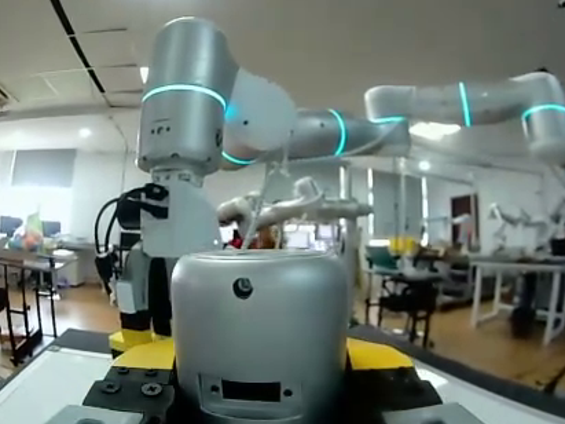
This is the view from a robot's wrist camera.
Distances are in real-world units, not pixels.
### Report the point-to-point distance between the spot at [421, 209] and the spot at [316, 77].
~3.03 m

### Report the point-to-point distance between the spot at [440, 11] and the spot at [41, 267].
~3.30 m

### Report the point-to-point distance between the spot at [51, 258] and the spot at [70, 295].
~2.58 m

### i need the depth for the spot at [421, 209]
~4.65 m

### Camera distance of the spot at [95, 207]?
~3.86 m

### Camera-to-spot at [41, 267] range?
~1.31 m

